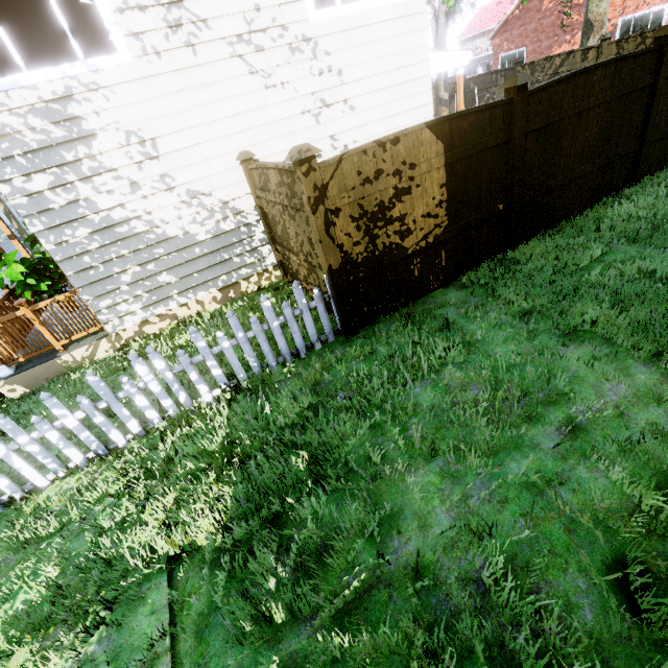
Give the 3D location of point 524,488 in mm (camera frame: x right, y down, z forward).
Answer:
(1528, 1244, 2680)

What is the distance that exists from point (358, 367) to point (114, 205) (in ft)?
16.1

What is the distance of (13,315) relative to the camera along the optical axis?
571 centimetres

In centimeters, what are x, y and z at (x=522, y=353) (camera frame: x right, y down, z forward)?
(219, 22, 388)

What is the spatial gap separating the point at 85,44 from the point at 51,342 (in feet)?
21.0

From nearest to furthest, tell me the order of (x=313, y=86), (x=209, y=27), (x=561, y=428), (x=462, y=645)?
(x=462, y=645) < (x=561, y=428) < (x=209, y=27) < (x=313, y=86)

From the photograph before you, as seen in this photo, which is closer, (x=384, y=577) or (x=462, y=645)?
(x=462, y=645)

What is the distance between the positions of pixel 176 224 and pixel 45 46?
502 centimetres

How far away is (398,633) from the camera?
2195mm

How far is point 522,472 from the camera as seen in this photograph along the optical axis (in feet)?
8.78

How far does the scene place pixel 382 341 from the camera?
4.71 meters

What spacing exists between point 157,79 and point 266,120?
1758 mm

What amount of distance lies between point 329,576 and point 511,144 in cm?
583

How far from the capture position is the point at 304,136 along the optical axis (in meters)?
6.45

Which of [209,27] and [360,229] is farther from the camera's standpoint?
[209,27]

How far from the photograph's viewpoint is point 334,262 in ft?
14.2

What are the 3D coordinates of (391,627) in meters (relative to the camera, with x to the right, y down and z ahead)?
(0.39, 1.96, 2.22)

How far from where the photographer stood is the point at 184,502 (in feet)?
10.9

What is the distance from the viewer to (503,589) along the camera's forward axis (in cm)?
221

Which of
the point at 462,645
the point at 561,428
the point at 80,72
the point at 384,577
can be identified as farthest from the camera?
the point at 80,72

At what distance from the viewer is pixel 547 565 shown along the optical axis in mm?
2262

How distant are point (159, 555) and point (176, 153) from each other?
5.82 meters

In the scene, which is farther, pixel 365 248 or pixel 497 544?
pixel 365 248
